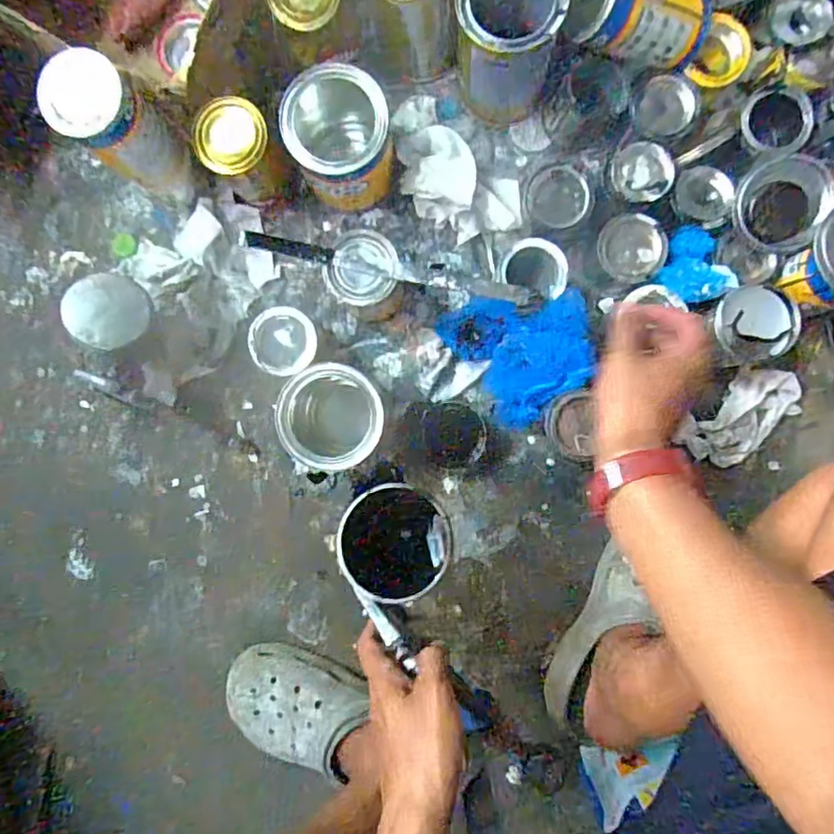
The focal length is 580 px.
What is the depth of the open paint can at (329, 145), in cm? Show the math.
Edges: (338, 62), (338, 211)
Actual size ≈ 15.9 cm
Size in the image = 211 − 62 = 149 px
Depth = focal length × actual size ÷ size in the image = 580 × 15.9 ÷ 149 = 61.9 cm
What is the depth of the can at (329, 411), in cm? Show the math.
Edges: (329, 361), (329, 474)
Actual size ≈ 12.4 cm
Size in the image = 474 − 361 = 113 px
Depth = focal length × actual size ÷ size in the image = 580 × 12.4 ÷ 113 = 63.6 cm
